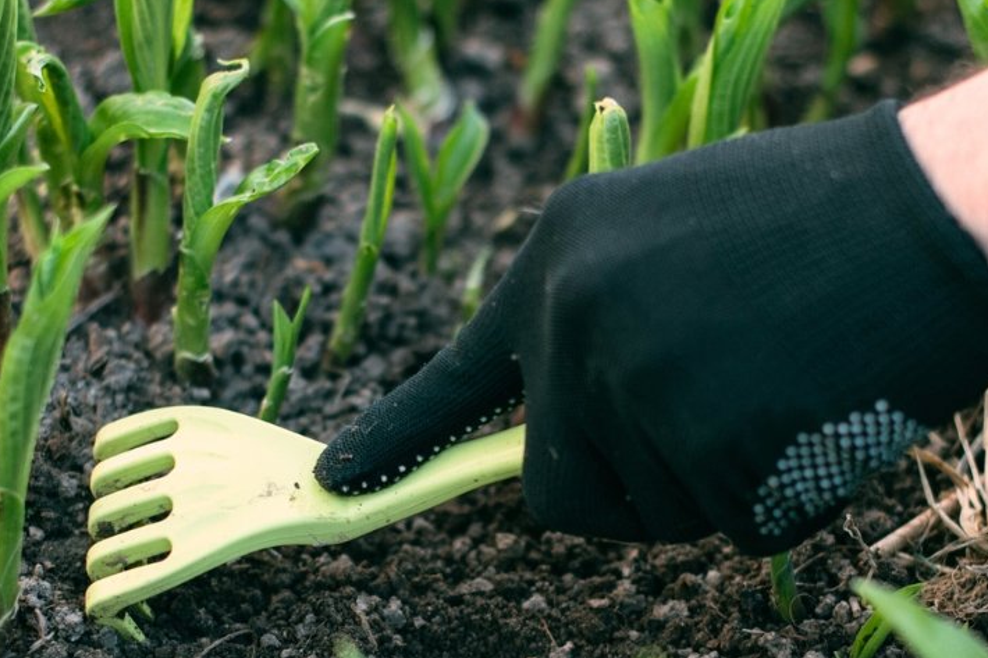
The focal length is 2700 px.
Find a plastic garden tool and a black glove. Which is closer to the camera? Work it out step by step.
Plastic garden tool: pixel (240, 497), depth ≈ 71.8 cm
Black glove: pixel (717, 342), depth ≈ 64.9 cm
Comparison: 64.9 < 71.8
Closer to the camera: black glove
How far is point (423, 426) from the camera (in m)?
0.705
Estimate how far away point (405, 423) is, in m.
0.704
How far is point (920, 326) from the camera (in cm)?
64.4
